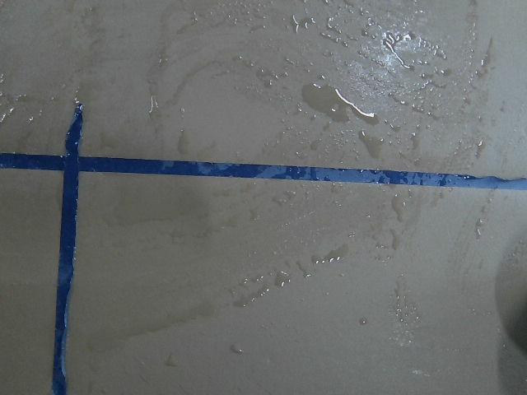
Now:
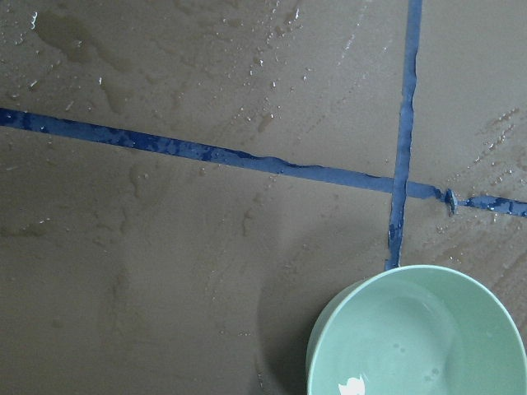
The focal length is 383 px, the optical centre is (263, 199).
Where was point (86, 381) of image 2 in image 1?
[388, 362]
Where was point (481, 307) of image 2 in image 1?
out of view
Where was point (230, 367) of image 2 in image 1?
[483, 339]
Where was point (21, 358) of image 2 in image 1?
[342, 351]
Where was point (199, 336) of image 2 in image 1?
[458, 319]
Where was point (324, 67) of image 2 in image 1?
[515, 98]
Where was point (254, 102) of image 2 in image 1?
[469, 134]
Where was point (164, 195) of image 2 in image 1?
[418, 216]
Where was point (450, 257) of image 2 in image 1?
out of view
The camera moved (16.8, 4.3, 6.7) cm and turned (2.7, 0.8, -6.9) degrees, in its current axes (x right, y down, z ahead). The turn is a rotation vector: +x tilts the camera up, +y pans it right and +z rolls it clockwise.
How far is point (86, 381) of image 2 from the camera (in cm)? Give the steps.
Match in image 1: (388, 362)
Lens distortion: small
Without the rotation = (388, 362) rotated by (-2.7, -0.8, 6.9) degrees = (363, 397)
Disparity in x = 363 - 86 = 277 px
Pixels from centre = 363 - 263 = 100 px
Depth = (focal length × move right - pixels from centre × move ahead) / disparity = (383 × 16.8 - 100 × 6.7) / 277 = (6434.4 - 670) / 277 = 5764.4 / 277 = 20.8 cm
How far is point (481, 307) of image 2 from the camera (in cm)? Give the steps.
Match in image 1: out of view, so can't triangulate
Depth ≈ 20.9 cm
